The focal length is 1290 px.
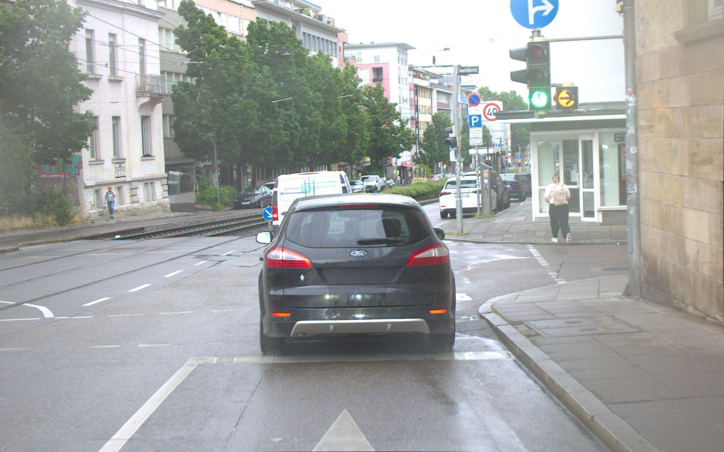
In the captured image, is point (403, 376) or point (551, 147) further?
point (551, 147)

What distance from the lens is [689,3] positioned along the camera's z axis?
42.7ft

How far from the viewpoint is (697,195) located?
12972mm

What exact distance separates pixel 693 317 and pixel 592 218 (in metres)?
19.1

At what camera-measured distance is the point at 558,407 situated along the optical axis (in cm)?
900

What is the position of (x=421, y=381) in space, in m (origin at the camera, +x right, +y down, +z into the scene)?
(0.49, 1.28, 10.35)

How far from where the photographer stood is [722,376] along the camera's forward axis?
936 cm

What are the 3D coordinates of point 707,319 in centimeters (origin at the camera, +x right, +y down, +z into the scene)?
(343, 96, 1273)

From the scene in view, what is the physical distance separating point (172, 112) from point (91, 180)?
39.4 ft

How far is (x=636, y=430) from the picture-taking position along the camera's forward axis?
7.50 meters

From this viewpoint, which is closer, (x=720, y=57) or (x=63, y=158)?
(x=720, y=57)

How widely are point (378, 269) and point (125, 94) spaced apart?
191 ft

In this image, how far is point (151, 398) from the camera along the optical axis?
9.59 meters

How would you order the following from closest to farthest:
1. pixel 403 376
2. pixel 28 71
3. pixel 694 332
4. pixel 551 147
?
pixel 403 376, pixel 694 332, pixel 551 147, pixel 28 71

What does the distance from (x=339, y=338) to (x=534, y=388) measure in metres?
1.81

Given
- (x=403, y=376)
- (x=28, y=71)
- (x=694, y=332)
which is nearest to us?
(x=403, y=376)

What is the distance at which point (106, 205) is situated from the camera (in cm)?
6435

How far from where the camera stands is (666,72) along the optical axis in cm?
1411

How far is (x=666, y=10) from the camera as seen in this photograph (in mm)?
14010

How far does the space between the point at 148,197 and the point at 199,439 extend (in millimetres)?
62530

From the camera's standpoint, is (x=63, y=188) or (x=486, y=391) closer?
(x=486, y=391)

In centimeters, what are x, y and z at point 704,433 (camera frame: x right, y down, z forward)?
(194, 119, 727)

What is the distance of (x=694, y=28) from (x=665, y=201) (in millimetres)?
2332
